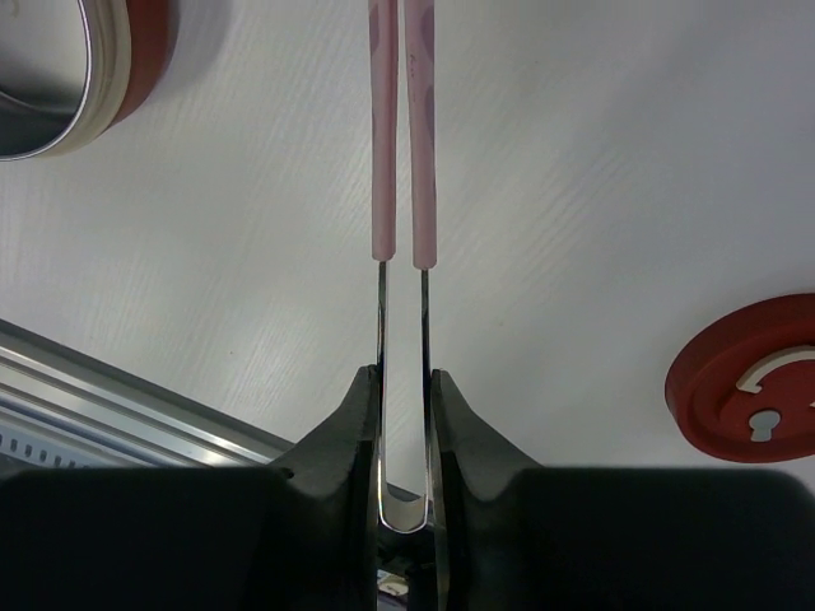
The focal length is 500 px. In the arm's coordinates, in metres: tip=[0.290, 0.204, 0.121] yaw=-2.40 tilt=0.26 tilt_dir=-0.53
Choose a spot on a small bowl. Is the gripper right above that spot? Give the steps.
Small bowl: at (103, 45)
Where the gripper would land: (427, 215)
Offset right in the picture ≈ -0.102 m
Offset up in the picture ≈ 0.081 m
Picture right, in the arm's axes = (cos(yaw), sin(yaw)) = (cos(-2.40), sin(-2.40)) = (-0.737, -0.675)
Picture up, in the arm's axes = (-sin(yaw), cos(yaw)) = (0.675, -0.737)
Move = offset right × picture right + offset up × picture up = -0.102 × (-0.737, -0.675) + 0.081 × (0.675, -0.737) = (0.130, 0.009) m
Target = tip + move = (0.290, 0.204) + (0.130, 0.009) = (0.420, 0.213) m
Distance to move = √(0.130² + 0.009²) = 0.130 m
Lined up (within 0.02 m)? 0.130 ≥ 0.02, so no
